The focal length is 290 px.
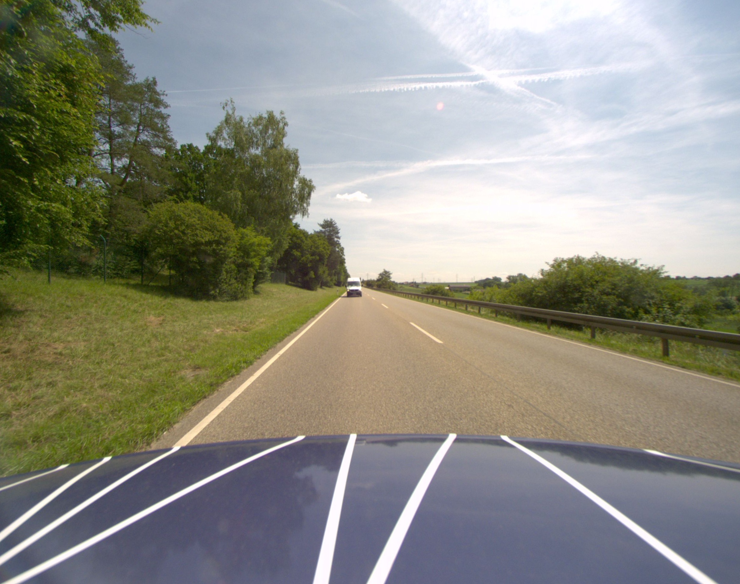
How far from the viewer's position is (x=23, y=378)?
492cm

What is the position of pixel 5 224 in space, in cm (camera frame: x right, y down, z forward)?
(-901, -167, 670)

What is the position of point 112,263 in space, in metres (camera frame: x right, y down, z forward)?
(-19.01, -2.07, 20.48)

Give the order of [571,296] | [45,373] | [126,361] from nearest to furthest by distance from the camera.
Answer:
[45,373] → [126,361] → [571,296]

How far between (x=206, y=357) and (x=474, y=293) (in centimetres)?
2373

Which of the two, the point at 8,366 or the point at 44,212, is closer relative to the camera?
the point at 8,366

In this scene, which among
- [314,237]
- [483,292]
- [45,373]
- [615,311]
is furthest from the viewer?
[314,237]

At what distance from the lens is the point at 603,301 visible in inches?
498

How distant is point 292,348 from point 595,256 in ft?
53.0

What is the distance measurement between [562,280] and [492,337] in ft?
20.7

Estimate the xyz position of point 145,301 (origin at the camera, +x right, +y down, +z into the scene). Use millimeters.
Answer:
(-10501, 421, 13051)

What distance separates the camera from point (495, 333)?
1045 centimetres

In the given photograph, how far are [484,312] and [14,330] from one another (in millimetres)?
20379

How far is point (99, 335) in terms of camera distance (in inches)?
316

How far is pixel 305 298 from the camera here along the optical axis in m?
33.2

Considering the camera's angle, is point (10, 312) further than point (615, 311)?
No

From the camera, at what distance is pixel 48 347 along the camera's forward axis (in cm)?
648

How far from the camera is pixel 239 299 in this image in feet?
66.7

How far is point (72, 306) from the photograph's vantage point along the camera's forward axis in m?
9.52

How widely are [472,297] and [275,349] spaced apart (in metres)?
21.5

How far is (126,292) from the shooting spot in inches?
524

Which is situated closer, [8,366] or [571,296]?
[8,366]

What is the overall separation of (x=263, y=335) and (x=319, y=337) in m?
1.84
